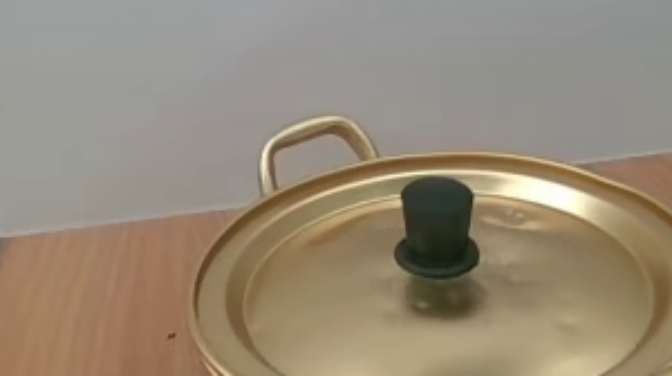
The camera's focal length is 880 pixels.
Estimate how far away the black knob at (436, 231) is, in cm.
28.8
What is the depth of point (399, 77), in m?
0.477
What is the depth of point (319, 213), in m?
0.342
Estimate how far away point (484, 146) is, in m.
0.501
